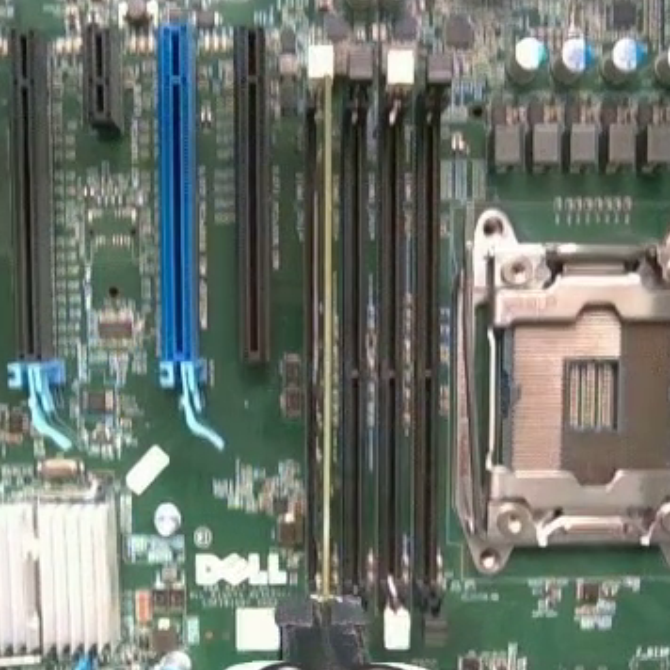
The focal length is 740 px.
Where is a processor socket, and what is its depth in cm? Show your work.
Location: (590, 356)
Edges: (588, 244), (590, 542)
Size in pixels = √((590 − 588)² + (542 − 244)²) = 298 px
Actual size ≈ 8.5 cm
Depth = focal length × actual size ÷ size in pixels = 740 × 8.5 ÷ 298 = 21.1 cm
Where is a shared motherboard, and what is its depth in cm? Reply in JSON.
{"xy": [322, 283], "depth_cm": 21.2}
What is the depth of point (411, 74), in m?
0.190
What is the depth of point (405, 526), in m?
0.215
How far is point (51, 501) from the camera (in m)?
0.217
